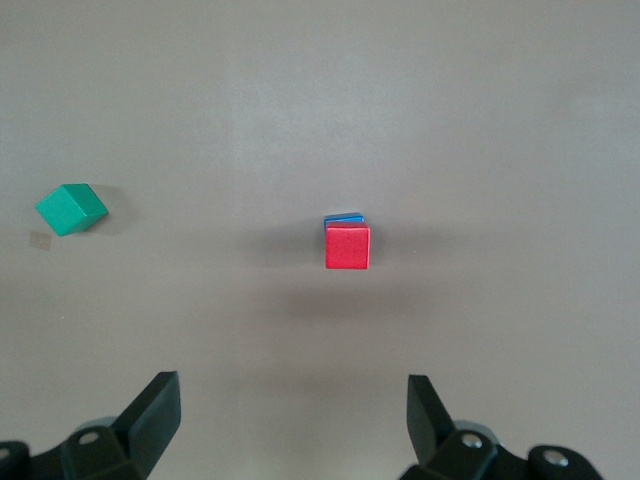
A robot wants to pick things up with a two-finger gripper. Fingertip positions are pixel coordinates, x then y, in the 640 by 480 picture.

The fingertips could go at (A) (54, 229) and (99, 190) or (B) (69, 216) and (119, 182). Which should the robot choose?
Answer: A

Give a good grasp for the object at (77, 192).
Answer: [[54, 183], [87, 241]]

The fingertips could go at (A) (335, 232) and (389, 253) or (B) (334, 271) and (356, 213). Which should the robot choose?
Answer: B

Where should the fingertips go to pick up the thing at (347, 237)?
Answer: [[317, 243], [376, 242]]

